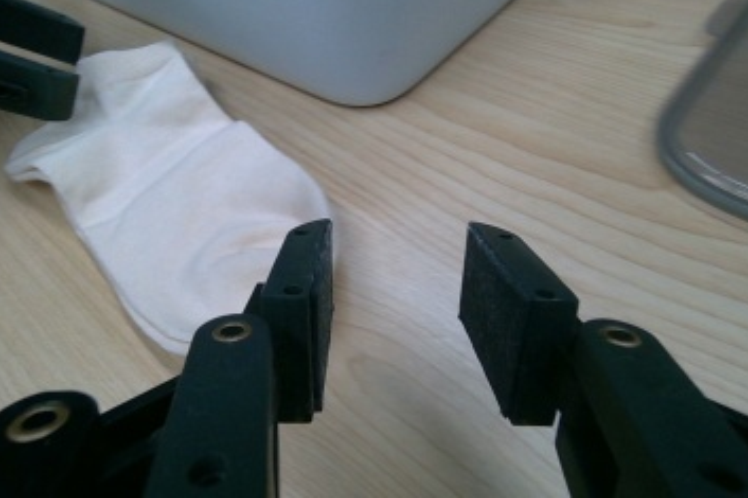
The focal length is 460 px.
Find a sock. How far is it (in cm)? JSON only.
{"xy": [185, 198], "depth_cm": 17.5}
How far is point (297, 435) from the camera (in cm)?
13.2
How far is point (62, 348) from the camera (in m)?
0.16
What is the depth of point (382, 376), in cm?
13.8
